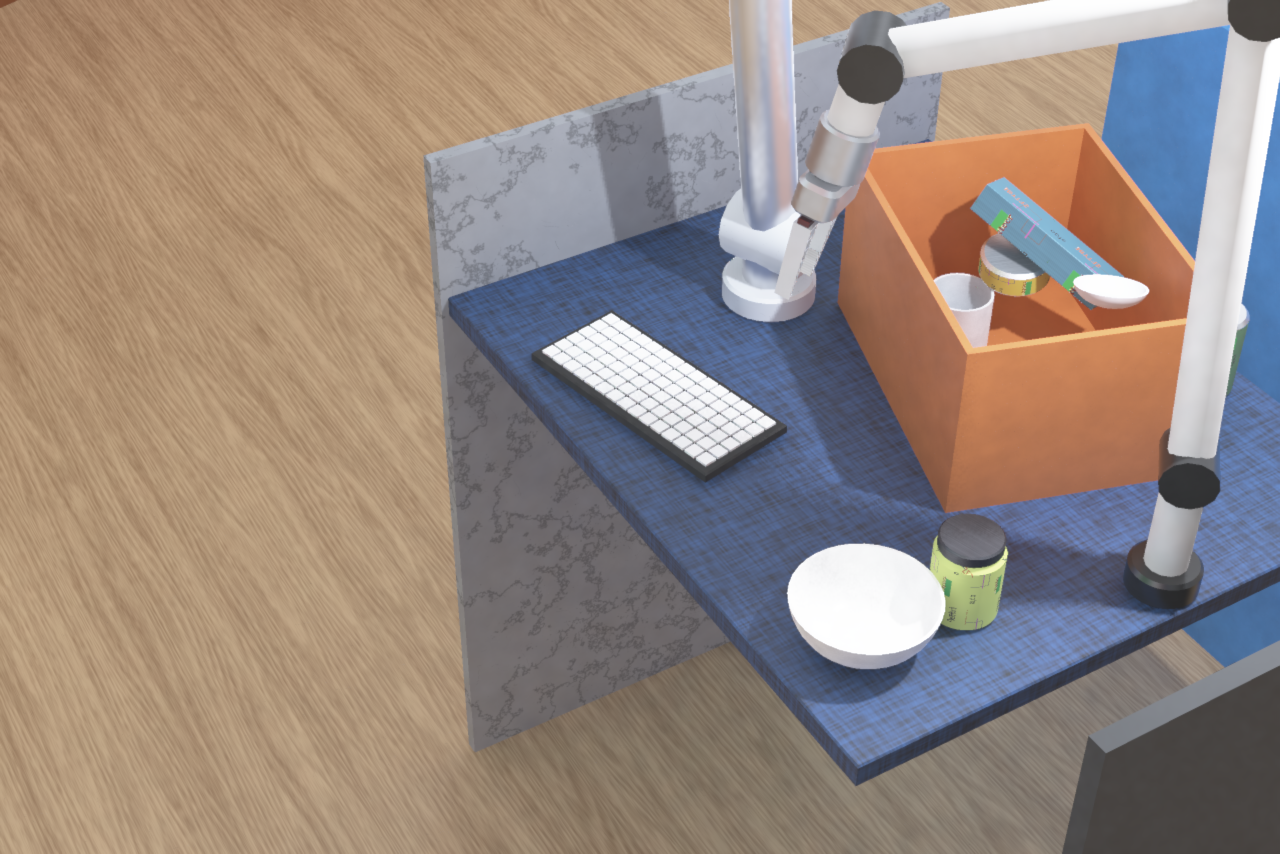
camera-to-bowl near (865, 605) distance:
2.04 m
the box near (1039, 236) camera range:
2.27 m
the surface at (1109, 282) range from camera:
2.23 m
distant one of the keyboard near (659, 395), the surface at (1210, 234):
the keyboard near (659, 395)
